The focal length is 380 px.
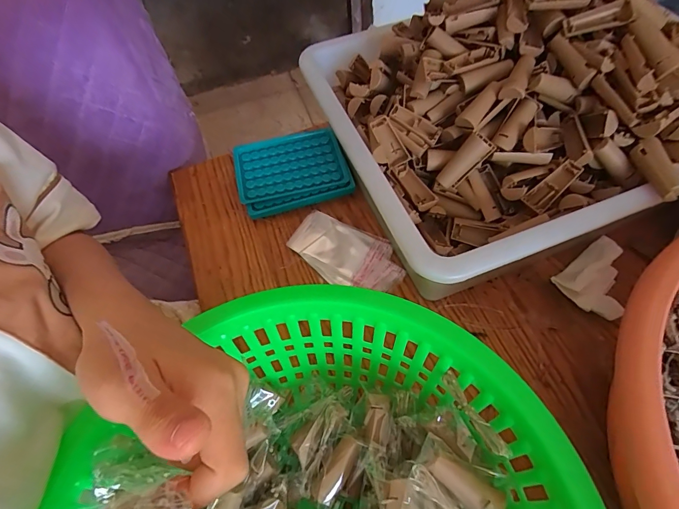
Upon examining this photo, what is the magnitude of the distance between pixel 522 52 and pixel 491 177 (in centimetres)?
10.9

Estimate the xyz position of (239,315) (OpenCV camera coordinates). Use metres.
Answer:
(-0.073, 0.045, 0.284)

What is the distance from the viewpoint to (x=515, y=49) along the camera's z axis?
1.106 ft

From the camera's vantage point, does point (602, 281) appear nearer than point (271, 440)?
No

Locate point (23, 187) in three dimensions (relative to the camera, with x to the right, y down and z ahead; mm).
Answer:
(-225, -47, 278)

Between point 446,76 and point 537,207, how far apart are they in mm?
140

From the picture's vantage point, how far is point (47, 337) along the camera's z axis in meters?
0.228

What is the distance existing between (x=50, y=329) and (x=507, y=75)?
0.392 metres

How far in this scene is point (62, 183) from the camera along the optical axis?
0.320m

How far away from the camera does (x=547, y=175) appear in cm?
32.4

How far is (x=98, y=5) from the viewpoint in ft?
1.241

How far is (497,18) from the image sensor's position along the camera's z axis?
339 mm

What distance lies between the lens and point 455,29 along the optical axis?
1.157ft

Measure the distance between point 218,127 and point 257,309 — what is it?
1.323 meters

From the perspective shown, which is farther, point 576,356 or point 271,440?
point 576,356

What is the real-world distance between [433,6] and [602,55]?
0.166 meters

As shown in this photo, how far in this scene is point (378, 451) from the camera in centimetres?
28.9

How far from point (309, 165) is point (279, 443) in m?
0.310

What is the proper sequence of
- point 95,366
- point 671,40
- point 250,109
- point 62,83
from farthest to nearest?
point 250,109
point 62,83
point 671,40
point 95,366

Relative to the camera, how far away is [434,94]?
354 millimetres

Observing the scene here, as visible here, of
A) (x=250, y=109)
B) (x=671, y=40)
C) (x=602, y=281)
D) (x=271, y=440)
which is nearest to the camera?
(x=271, y=440)

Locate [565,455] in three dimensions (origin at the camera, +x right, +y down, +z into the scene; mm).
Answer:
(131, 117, 220)

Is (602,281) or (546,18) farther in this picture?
(602,281)
